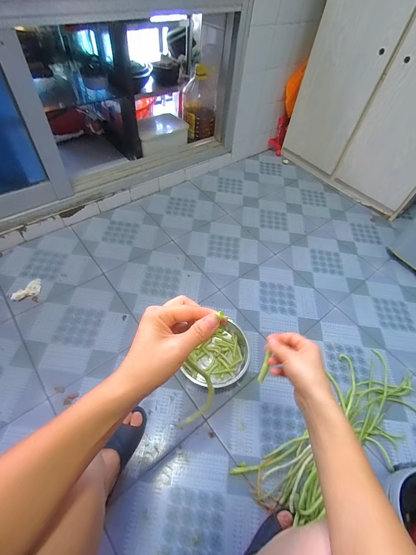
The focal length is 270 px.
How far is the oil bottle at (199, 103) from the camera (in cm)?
127.2
